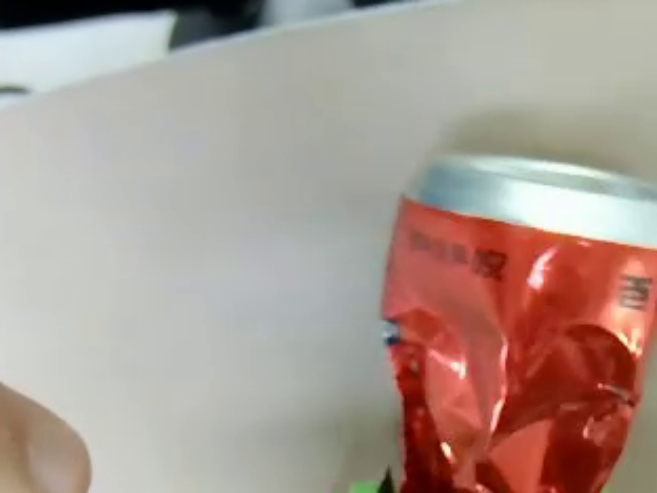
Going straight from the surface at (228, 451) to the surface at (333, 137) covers 7 cm.
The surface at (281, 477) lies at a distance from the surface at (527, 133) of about 9 cm.
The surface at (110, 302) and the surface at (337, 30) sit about 8 cm from each other.
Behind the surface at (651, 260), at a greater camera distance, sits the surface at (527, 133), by 5 cm.
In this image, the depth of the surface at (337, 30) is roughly 15 cm.
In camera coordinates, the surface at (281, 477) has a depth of 17 cm.
